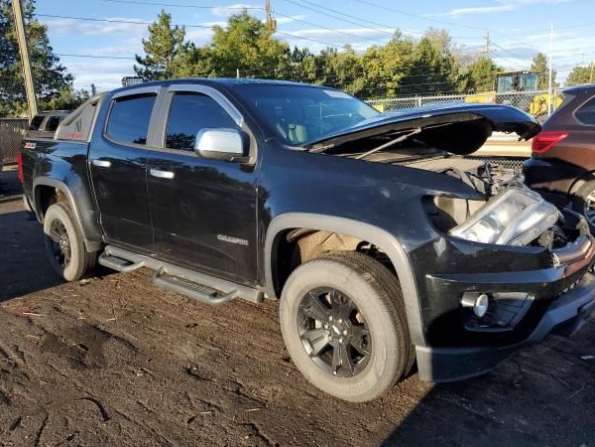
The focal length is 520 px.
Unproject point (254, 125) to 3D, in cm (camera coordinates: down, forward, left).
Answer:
(-65, 346, 29)

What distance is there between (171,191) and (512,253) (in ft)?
7.94

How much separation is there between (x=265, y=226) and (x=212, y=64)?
136 ft

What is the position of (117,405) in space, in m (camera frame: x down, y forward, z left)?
(1.07, 3.08, 1.05)

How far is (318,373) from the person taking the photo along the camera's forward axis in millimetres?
3106

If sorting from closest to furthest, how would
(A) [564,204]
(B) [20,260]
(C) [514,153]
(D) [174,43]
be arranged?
(A) [564,204], (B) [20,260], (C) [514,153], (D) [174,43]

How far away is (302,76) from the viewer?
47.1 meters

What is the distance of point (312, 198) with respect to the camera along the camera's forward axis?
3016 mm

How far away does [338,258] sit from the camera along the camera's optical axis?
298 cm

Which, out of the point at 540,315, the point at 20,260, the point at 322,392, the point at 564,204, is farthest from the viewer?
the point at 20,260

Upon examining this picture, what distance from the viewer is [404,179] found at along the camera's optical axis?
9.03ft

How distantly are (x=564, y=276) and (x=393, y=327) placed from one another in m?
0.94

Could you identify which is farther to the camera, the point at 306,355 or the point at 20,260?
the point at 20,260

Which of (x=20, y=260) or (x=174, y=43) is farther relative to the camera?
(x=174, y=43)

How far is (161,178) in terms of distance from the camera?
3.95 m

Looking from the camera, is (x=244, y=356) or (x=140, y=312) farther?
(x=140, y=312)

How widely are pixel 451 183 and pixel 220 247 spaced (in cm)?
167

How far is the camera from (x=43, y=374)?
11.3 ft

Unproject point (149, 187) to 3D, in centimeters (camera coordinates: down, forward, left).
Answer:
(-28, 408, 116)

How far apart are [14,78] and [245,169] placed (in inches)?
1668

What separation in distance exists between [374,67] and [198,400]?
4919cm

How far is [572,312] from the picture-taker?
9.24 ft

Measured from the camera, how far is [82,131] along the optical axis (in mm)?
4958
